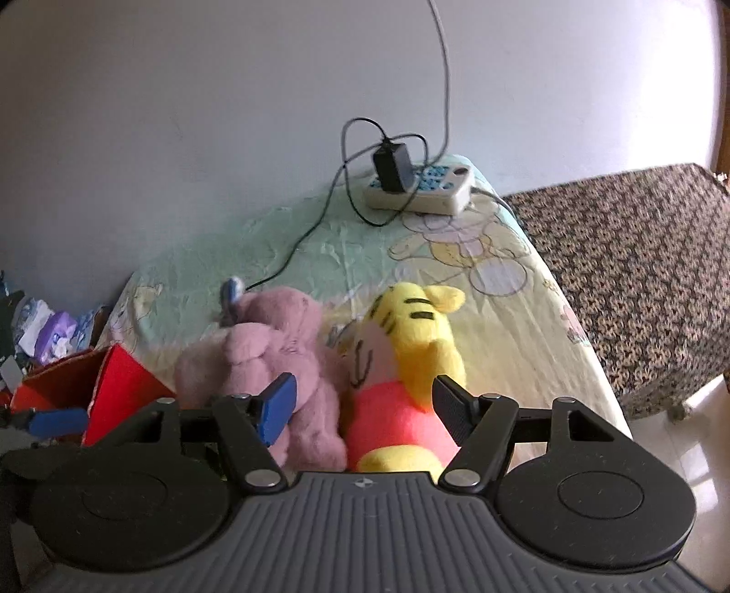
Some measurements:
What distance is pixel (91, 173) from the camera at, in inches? 19.1 inches
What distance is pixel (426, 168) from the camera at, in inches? 19.4 inches
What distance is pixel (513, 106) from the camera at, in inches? 20.7 inches
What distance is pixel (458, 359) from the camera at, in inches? 7.7 inches
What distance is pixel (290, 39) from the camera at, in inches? 16.2 inches
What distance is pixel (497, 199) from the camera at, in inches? 17.8 inches
